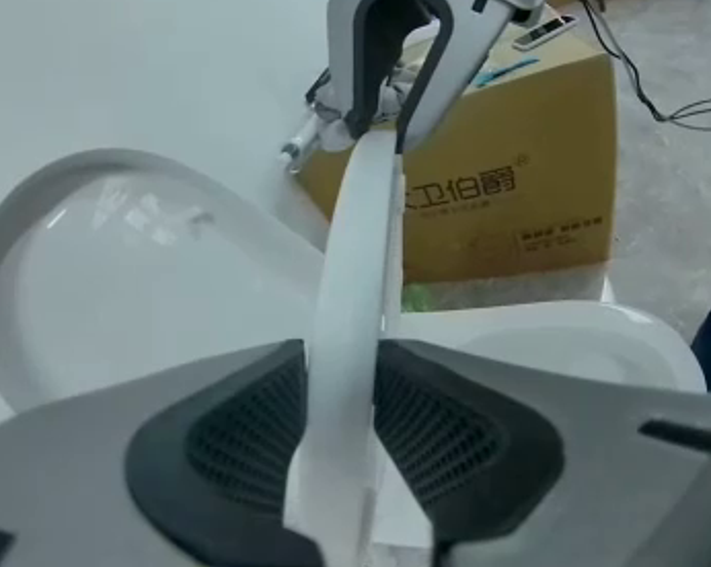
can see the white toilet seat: 1
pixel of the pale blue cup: can't see any pale blue cup
